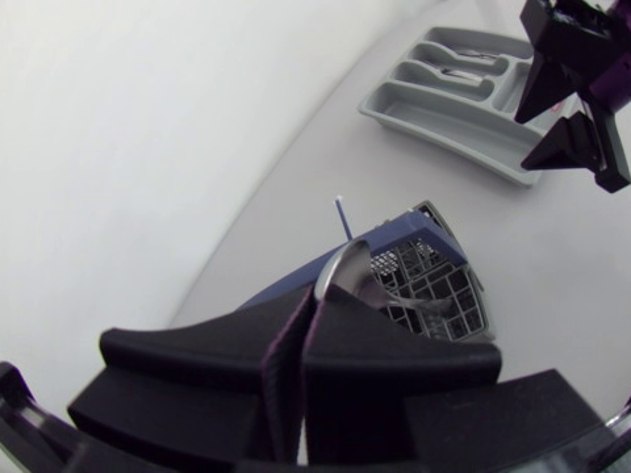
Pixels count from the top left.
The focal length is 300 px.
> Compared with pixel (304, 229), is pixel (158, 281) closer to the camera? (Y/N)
N.
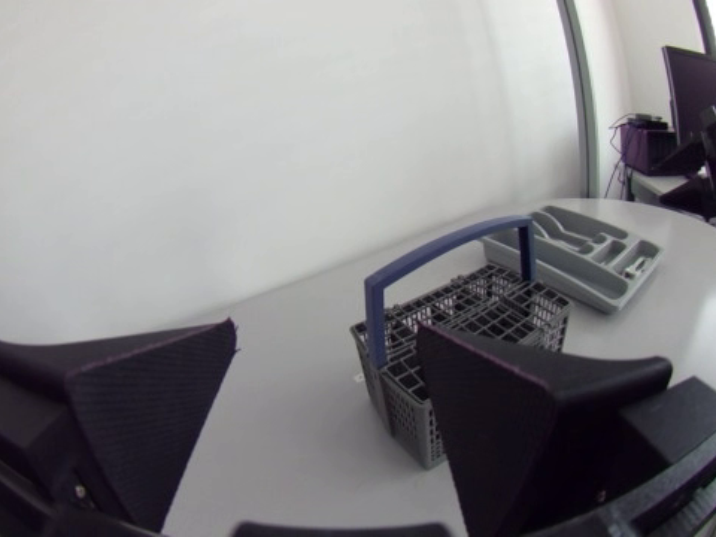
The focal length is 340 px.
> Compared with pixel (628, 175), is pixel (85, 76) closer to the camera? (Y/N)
Y.
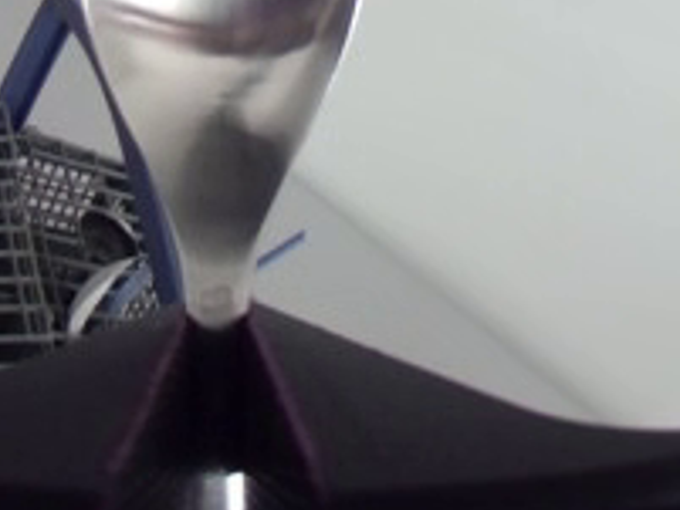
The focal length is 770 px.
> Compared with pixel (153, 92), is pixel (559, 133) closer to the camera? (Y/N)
N.
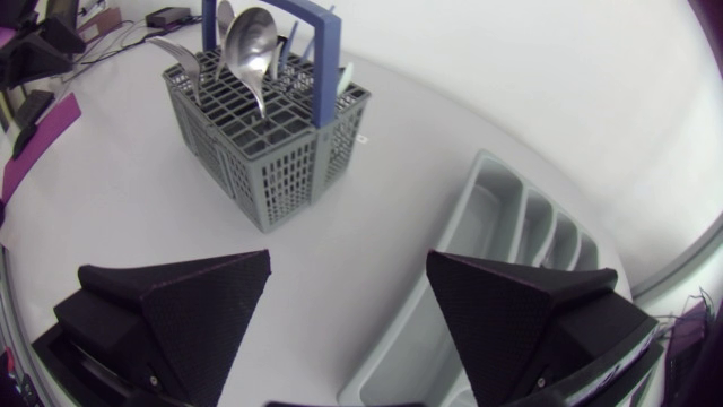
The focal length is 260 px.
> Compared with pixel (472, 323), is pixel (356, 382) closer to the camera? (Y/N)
N.
